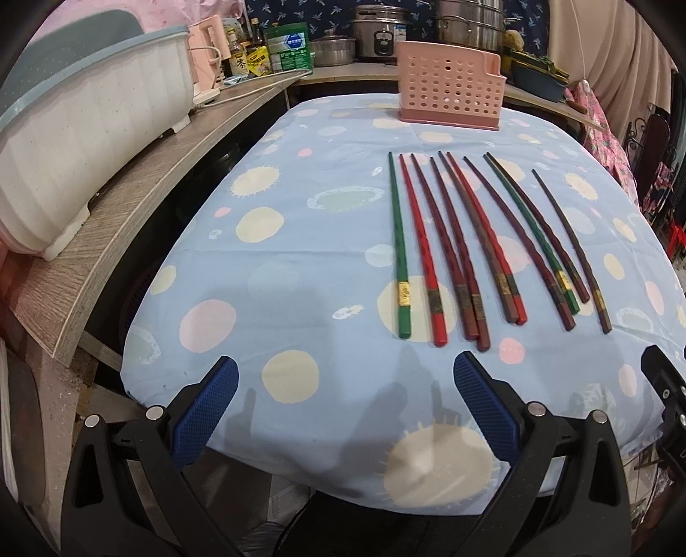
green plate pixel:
not found
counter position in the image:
(243, 97)
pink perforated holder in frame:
true
